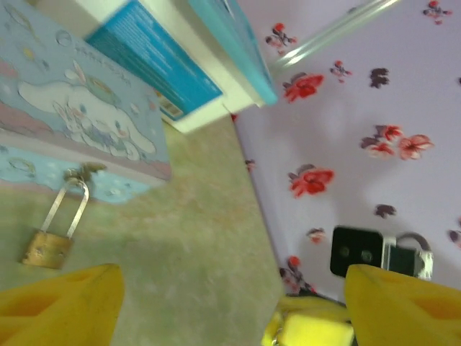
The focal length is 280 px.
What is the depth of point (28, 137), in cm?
18.0
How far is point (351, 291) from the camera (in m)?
0.094
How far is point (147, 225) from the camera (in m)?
0.346
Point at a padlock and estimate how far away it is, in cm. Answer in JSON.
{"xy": [48, 249], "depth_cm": 21.7}
